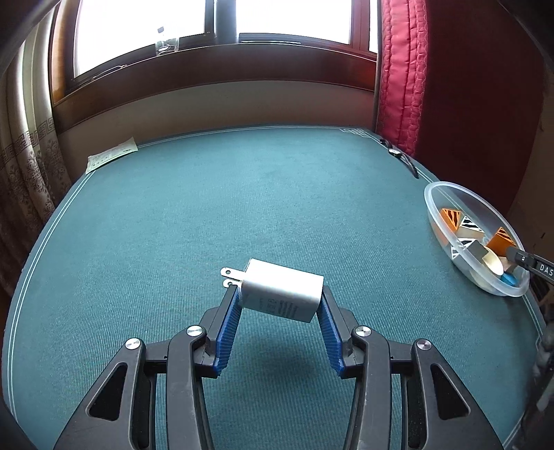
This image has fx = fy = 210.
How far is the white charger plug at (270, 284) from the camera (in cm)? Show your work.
True size ≈ 2.8 cm
Opposite edges: (263, 313), (276, 264)
Apparent size = sqrt((276 - 263)^2 + (313 - 264)^2) = 51 px
Distance from the camera = focal length * true size / apparent size = 210 * 2.8 / 51 = 11.5 cm
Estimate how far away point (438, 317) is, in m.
0.145
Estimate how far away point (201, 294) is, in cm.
16.3
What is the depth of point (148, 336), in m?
0.130
